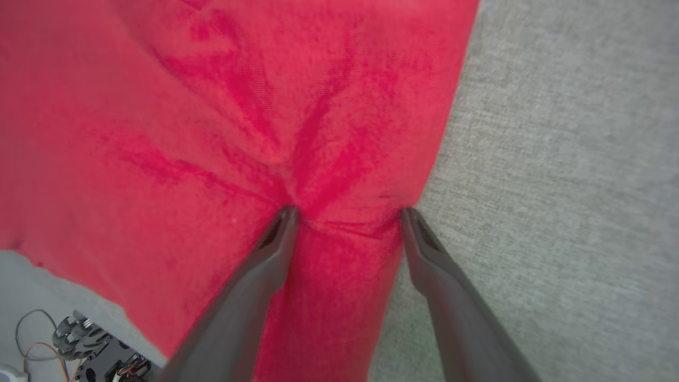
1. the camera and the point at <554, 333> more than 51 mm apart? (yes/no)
yes
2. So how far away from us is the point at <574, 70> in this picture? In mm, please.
72 mm
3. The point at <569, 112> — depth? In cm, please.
7.3 cm
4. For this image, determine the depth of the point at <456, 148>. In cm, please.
8.2 cm
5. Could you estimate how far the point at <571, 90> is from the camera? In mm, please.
73 mm
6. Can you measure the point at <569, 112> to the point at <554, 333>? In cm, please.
7.0 cm
